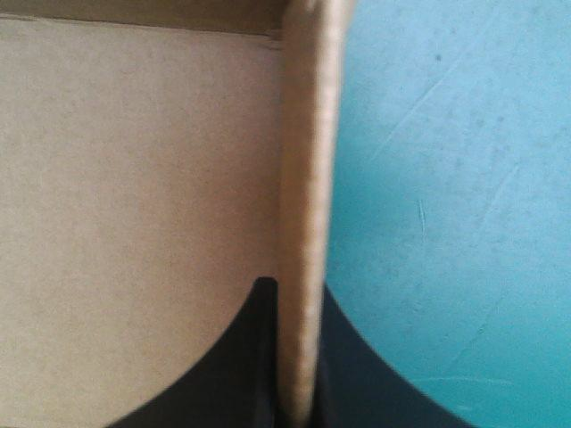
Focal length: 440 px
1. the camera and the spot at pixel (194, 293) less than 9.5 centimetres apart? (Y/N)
N
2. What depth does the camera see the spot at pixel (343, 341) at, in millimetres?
86 millimetres
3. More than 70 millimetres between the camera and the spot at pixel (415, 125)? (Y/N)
Y
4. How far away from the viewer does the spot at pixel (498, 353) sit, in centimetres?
17.3 centimetres
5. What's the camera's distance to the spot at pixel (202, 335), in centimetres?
17.5 centimetres
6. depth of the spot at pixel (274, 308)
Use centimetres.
9.9 centimetres
